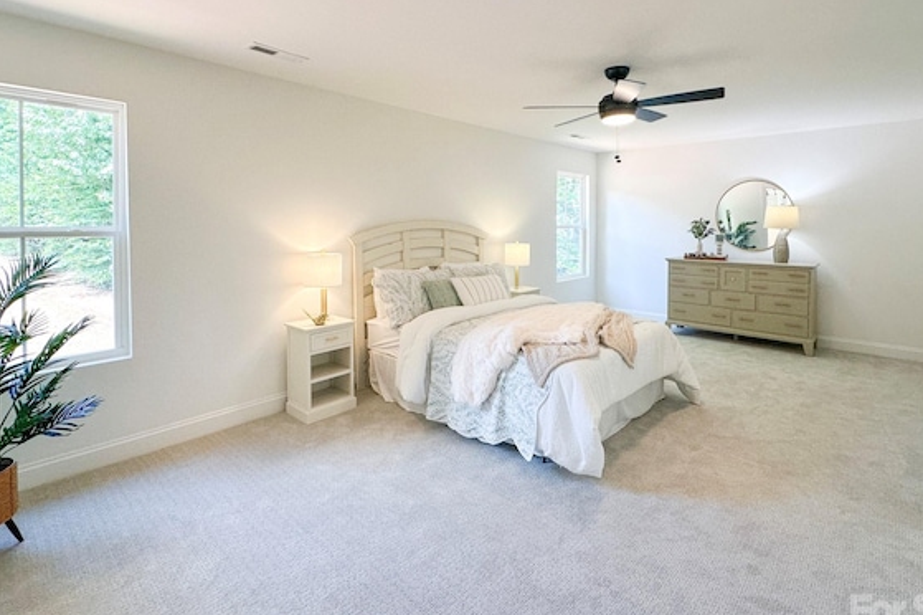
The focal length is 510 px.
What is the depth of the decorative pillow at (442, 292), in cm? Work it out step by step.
Edges: (422, 283), (462, 305)
Real span ≈ 38.8 cm
Span in pixels = sqrt((462 - 422)^2 + (305 - 283)^2) = 46 px
Depth = focal length * real span / span in pixels = 510 * 38.8 / 46 = 430.2 cm
